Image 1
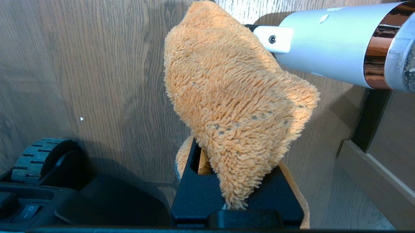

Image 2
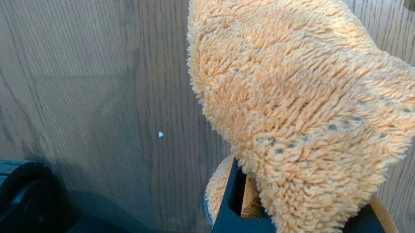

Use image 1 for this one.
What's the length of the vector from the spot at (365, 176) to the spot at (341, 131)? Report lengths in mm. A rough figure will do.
Approximately 100 mm.
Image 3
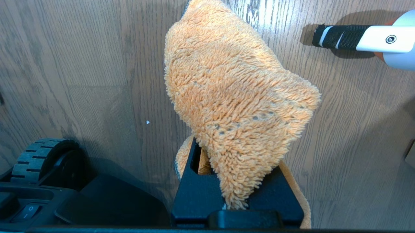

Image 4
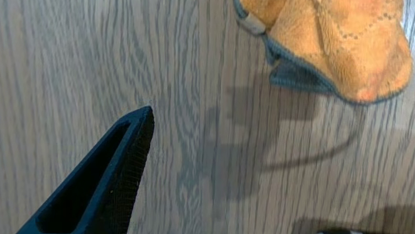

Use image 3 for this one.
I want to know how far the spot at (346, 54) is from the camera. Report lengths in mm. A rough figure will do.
Approximately 385 mm.
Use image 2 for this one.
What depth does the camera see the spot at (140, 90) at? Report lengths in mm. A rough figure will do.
Approximately 445 mm.
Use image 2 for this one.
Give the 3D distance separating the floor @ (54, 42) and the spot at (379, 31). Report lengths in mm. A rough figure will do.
Approximately 390 mm.
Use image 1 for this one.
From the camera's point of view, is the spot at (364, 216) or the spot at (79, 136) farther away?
The spot at (364, 216).
